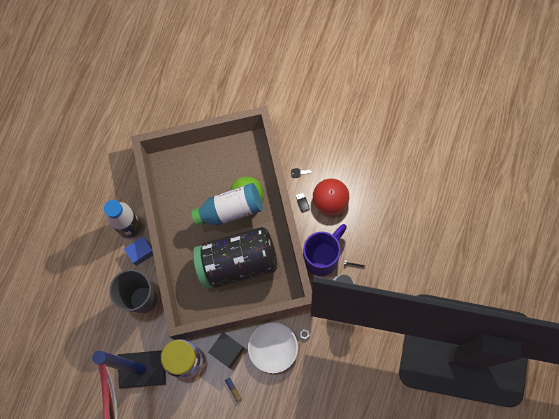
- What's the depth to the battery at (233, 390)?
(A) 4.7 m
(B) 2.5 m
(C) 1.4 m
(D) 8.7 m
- C
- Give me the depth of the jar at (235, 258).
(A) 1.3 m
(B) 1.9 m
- A
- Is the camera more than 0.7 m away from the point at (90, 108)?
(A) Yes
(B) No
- A
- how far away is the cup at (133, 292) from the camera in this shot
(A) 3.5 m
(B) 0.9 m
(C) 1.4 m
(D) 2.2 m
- C
